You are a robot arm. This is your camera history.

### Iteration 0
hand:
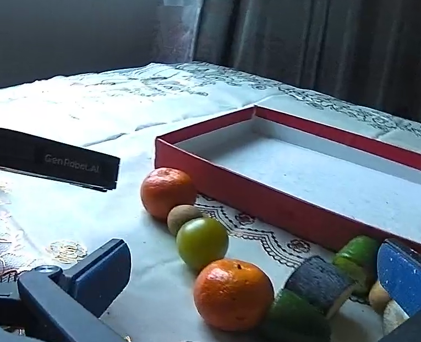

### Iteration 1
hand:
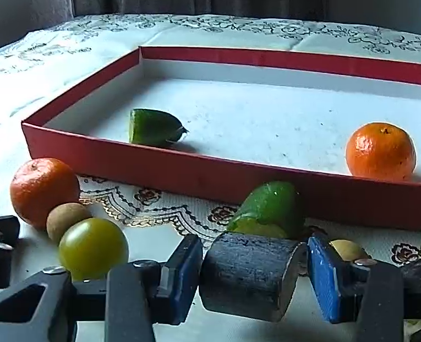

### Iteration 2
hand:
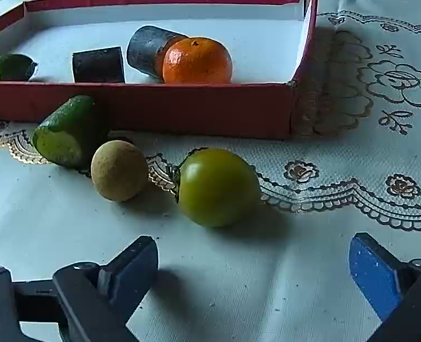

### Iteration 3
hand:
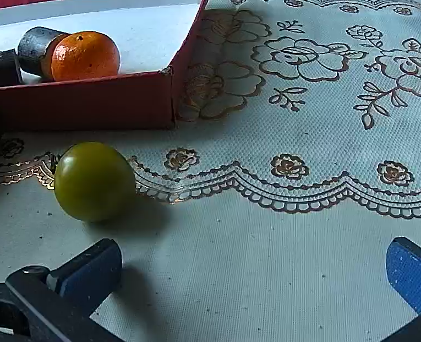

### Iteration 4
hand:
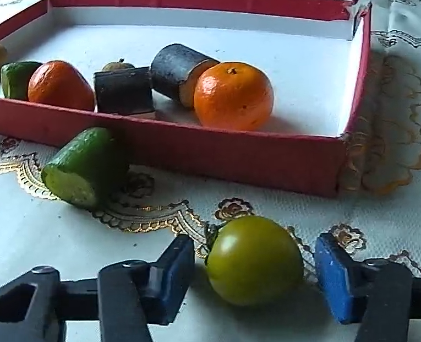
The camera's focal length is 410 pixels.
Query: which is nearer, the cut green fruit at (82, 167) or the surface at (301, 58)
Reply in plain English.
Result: The cut green fruit at (82, 167), by the look of it.
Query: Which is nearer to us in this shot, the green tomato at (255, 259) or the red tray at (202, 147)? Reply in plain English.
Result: The closer one is the green tomato.
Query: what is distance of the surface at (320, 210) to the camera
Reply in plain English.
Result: About 18.5cm.
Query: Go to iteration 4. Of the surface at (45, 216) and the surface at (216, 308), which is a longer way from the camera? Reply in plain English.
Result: The surface at (45, 216) is the more distant one.
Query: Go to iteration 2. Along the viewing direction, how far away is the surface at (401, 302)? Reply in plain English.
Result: It's about 7.5cm away.
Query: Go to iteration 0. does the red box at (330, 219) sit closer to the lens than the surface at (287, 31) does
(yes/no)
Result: yes
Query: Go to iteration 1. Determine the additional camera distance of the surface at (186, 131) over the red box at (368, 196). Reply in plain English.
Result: I'd say 9.6cm.
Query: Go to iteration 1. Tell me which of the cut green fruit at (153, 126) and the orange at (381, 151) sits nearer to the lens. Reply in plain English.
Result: Looks like the orange.
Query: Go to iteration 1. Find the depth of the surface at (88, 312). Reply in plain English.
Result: That's 9.0cm.
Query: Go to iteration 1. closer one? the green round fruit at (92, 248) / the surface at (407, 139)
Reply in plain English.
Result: It's the green round fruit at (92, 248).
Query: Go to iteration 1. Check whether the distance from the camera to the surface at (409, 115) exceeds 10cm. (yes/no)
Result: yes
